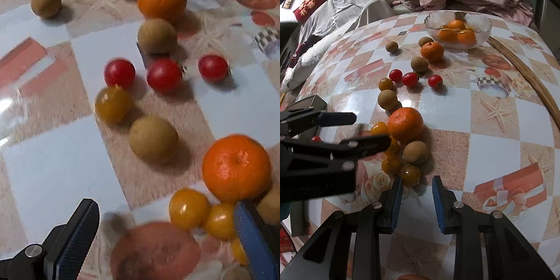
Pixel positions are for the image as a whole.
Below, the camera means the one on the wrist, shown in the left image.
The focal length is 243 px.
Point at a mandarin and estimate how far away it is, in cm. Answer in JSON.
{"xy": [237, 167], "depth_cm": 12.0}
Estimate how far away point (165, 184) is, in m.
0.14
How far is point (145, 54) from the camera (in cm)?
16.5
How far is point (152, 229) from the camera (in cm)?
13.2
